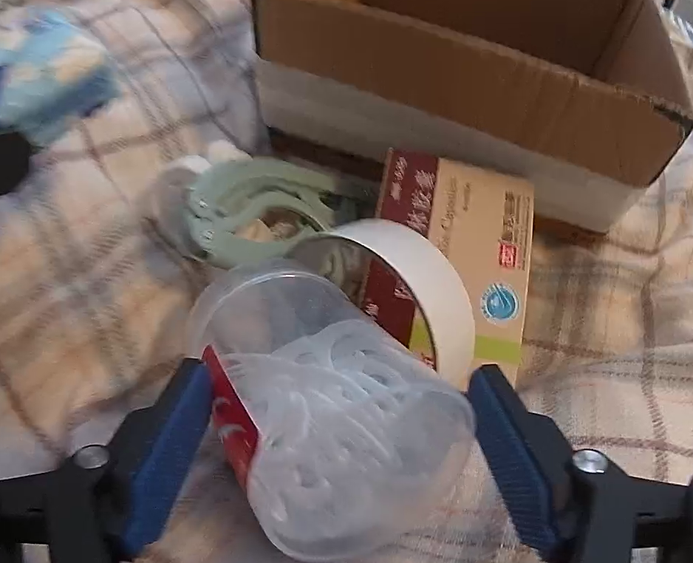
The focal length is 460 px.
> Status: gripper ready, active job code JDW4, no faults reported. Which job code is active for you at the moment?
The active job code is JDW4.
> distance from camera to the pale green clip near x=253, y=204? (in cm) Tell me briefly.
Depth: 18.0 cm.
> Distance of point x=138, y=482 from the lens? (in cm) Tell me briefly.
6.9 cm.
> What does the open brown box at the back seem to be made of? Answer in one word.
Cardboard
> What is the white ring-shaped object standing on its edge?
It looks like a roll of tape.
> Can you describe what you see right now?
My gripper's two jaws are around a clear container on a plaid cloth, with a roll of tape, a pale green item, a printed packet and an open box behind it.
> Estimate the real-world distance between point x=460, y=454 and the pale green clip near x=253, y=204. (in cm) Tell me briefly.
Just about 12.3 cm.
